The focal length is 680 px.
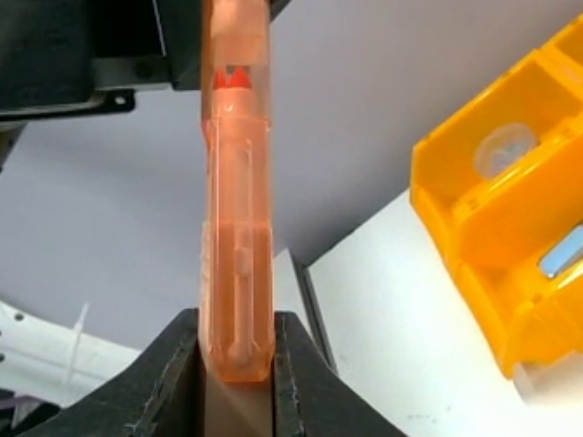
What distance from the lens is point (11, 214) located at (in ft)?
2.460

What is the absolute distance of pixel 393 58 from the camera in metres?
0.719

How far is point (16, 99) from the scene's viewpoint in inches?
7.16

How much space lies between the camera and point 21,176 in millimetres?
727

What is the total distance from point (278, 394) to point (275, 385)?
0.044 ft

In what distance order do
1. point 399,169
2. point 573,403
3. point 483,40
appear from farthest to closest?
point 399,169 → point 483,40 → point 573,403

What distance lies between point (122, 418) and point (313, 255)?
2.492 feet

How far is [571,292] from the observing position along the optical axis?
1.502ft

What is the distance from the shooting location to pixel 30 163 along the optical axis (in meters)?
0.721

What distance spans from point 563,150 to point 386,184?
292 mm

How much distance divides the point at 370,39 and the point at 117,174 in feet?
1.005

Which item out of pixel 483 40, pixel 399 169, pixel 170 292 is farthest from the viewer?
pixel 170 292

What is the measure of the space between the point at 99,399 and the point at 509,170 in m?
0.501

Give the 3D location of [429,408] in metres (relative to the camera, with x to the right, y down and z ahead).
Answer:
(0.114, 0.158, 0.564)

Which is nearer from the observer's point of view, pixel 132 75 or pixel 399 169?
pixel 132 75

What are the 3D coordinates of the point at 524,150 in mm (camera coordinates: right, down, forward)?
(203, -59, 601)

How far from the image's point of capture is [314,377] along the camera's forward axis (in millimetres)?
101

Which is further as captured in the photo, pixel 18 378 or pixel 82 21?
pixel 18 378

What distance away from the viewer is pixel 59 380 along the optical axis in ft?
1.654

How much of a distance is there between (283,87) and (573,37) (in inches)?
11.02

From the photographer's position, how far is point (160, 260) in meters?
0.817

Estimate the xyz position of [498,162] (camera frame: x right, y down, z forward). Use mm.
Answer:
(184, -50, 616)
